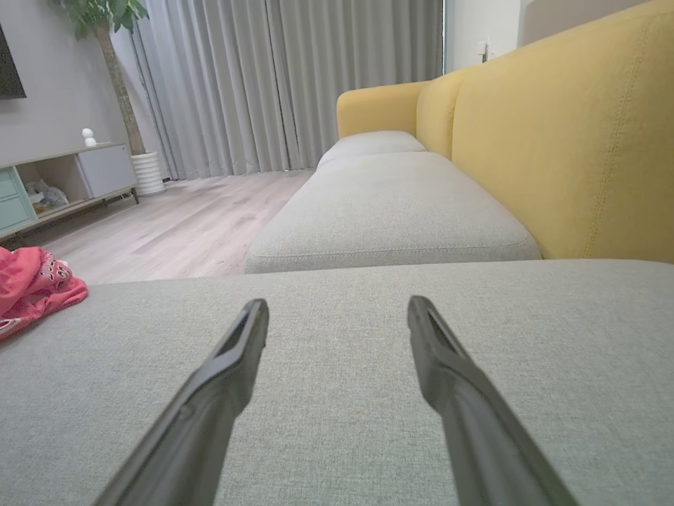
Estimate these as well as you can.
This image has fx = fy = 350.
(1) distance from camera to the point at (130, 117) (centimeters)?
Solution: It's 304.0 cm away.
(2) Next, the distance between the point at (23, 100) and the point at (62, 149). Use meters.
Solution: ~0.375 m
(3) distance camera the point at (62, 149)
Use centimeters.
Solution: It's 259.8 cm away.
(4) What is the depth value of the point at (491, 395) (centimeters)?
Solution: I'd estimate 6.9 cm.
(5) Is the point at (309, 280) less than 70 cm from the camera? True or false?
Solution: True.
